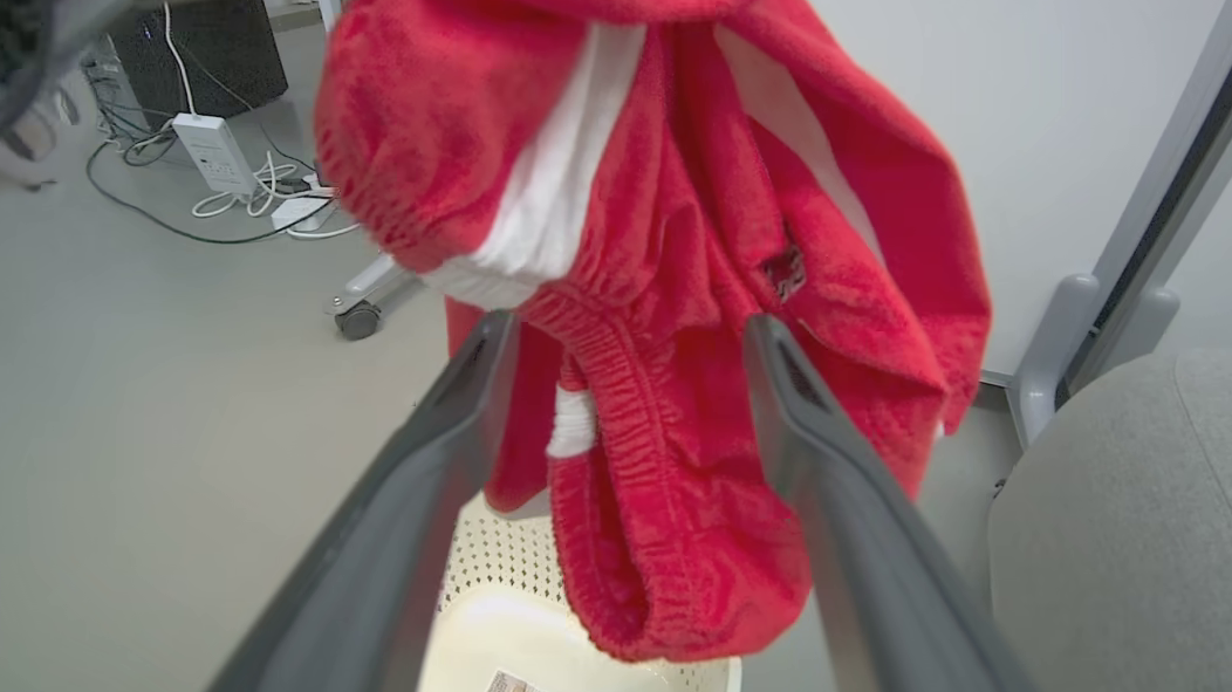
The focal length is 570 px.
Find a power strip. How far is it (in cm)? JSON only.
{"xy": [205, 135], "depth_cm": 108.7}
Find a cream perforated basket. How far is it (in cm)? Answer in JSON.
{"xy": [507, 629], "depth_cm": 52.7}
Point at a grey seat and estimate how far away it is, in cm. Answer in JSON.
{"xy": [1189, 515], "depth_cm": 28.6}
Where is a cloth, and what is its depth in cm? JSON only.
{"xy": [617, 149], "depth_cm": 10.1}
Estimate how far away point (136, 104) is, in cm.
147.7
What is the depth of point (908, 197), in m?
0.121
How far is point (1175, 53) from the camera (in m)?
0.491
